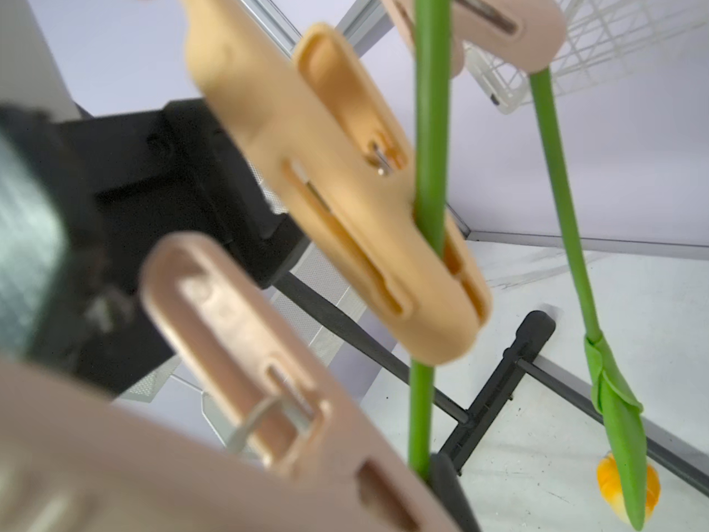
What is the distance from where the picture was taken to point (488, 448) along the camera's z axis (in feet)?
1.394

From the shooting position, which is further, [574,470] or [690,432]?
[574,470]

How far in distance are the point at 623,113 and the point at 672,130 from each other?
43 millimetres

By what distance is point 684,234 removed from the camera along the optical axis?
1.233ft

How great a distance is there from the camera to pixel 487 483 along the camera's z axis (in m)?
0.402

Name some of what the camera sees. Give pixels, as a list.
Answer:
- blurred pink pin (161, 486)

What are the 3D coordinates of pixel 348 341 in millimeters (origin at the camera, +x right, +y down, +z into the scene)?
(-3, 69, 370)

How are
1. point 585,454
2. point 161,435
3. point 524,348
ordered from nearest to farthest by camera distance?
1. point 161,435
2. point 585,454
3. point 524,348

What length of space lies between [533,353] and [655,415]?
0.464 ft

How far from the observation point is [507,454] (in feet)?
1.323

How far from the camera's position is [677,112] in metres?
0.285

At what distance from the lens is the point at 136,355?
11.3 cm

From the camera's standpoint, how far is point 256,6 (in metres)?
0.571

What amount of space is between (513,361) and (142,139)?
433 mm

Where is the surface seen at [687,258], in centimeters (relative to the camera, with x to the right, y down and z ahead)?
(36.2, -0.8, 36.4)

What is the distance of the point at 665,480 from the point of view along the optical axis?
11.10 inches

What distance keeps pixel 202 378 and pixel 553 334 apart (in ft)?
1.529

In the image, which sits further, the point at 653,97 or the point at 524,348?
the point at 524,348
